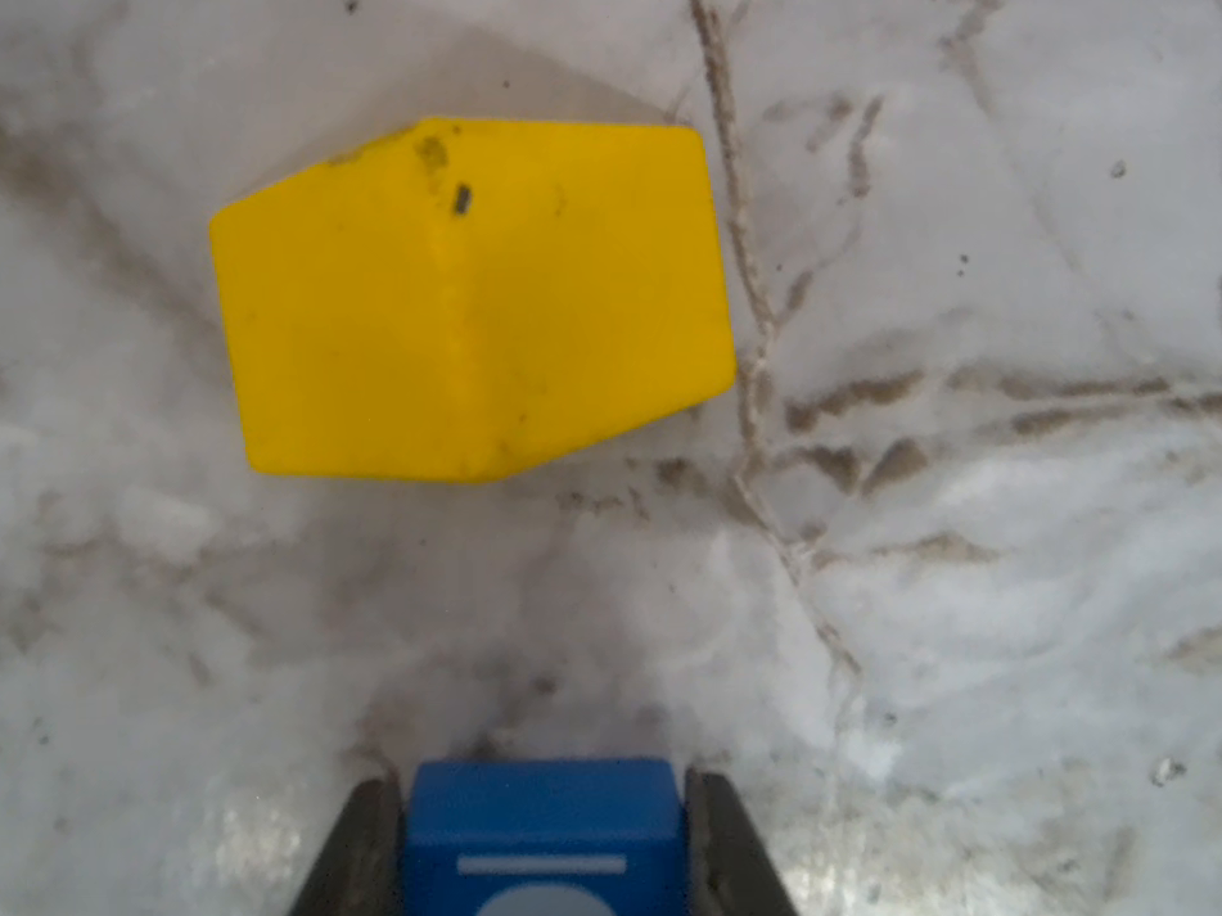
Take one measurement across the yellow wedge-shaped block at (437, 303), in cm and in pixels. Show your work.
True size ≈ 5.7 cm
Edge pixels: (227, 335), (721, 260)
Size in the image = √((721 − 227)² + (335 − 260)²) = 500 px
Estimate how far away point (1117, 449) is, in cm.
10.5
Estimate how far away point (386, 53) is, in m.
0.10
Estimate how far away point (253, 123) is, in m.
0.10
